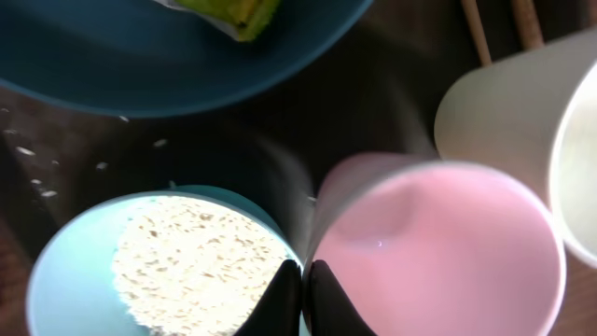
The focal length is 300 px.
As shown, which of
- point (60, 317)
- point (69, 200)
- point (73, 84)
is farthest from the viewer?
point (69, 200)

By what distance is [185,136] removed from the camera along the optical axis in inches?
6.07

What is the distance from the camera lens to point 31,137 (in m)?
0.150

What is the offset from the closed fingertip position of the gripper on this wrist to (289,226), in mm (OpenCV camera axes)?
(-5, -1, 74)

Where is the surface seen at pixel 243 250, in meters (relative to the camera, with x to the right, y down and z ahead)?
(-0.031, 0.044, 0.163)

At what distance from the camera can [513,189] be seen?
88 mm

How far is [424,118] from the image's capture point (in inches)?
6.24

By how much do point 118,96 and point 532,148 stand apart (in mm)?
138

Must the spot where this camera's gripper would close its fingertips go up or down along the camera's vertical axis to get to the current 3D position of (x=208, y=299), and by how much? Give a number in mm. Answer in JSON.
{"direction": "down", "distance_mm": 41}

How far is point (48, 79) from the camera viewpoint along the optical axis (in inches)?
4.15

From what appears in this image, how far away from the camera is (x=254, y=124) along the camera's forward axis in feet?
0.508

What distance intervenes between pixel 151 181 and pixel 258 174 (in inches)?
2.22

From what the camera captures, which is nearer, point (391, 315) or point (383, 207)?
point (391, 315)

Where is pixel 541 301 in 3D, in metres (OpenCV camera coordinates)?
(0.074, 0.041, 0.092)

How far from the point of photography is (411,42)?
0.489ft

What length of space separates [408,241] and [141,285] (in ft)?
0.468

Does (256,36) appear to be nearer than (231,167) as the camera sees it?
Yes

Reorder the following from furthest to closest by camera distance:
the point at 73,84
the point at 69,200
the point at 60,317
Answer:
the point at 69,200 > the point at 60,317 > the point at 73,84

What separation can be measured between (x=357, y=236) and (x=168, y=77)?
0.120 m

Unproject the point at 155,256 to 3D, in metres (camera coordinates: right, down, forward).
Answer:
(-0.076, 0.046, 0.158)

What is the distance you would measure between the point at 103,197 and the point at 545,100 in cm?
19.3

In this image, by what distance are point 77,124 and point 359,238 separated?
6.13 inches

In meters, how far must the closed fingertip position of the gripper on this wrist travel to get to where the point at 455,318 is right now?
0.067

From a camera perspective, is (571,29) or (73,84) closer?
(73,84)

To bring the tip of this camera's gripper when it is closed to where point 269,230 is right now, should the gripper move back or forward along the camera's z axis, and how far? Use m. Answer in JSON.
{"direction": "forward", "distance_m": 0.025}

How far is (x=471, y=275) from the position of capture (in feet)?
0.385

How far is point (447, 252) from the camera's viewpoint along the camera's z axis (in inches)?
5.15
